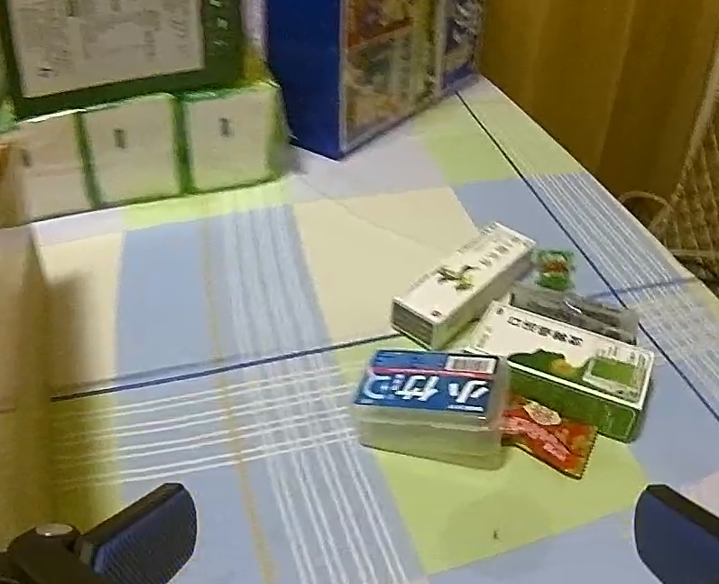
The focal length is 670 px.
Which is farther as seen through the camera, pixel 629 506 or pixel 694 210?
pixel 694 210

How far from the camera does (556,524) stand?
341 millimetres

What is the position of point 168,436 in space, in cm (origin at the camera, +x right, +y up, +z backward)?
(-11.6, -8.5, -38.7)

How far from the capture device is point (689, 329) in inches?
18.49

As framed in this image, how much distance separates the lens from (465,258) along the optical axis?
0.482 meters

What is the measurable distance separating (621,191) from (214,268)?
82.5 centimetres

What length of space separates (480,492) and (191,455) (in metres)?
0.167

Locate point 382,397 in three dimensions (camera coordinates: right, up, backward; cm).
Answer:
(1.2, -5.8, -37.2)

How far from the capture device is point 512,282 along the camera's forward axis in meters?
0.500

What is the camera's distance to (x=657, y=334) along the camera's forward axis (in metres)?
0.466

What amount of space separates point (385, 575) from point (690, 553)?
245mm

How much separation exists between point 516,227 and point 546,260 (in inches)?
2.56

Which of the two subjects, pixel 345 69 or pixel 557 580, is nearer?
pixel 557 580

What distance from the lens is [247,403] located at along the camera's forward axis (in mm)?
410

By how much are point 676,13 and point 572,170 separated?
49.2cm

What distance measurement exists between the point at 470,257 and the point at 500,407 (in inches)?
5.89

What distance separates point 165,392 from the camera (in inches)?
16.30

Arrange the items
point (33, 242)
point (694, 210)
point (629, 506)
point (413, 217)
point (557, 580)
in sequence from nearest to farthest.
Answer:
1. point (557, 580)
2. point (629, 506)
3. point (33, 242)
4. point (413, 217)
5. point (694, 210)

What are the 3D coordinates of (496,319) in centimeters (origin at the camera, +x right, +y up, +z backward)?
(8.9, -1.8, -43.2)

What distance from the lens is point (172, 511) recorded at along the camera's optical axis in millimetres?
118

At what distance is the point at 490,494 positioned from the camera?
0.359 meters

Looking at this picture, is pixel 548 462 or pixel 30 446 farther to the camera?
pixel 548 462

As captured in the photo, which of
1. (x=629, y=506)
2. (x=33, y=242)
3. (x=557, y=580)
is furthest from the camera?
(x=33, y=242)
